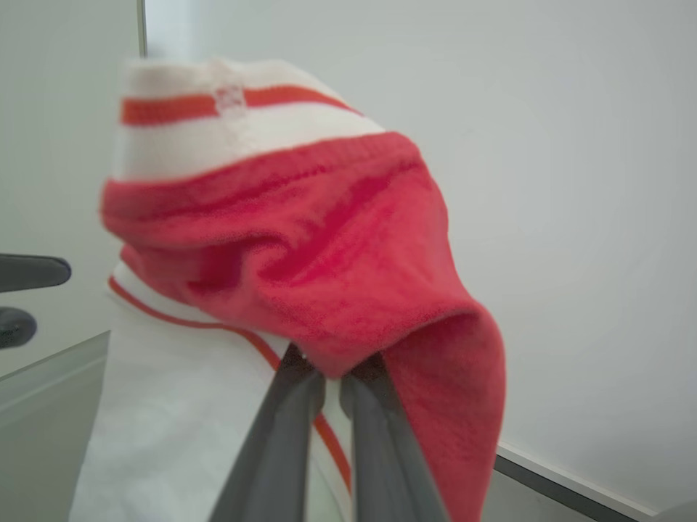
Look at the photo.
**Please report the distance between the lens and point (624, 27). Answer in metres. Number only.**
0.445

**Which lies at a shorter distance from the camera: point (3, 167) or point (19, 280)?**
point (19, 280)

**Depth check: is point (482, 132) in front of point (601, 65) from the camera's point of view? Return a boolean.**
False

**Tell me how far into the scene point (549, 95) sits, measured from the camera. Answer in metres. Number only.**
0.507

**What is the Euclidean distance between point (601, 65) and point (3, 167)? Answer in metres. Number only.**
0.873

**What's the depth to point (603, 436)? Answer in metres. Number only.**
0.567

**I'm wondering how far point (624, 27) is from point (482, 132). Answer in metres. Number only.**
0.202

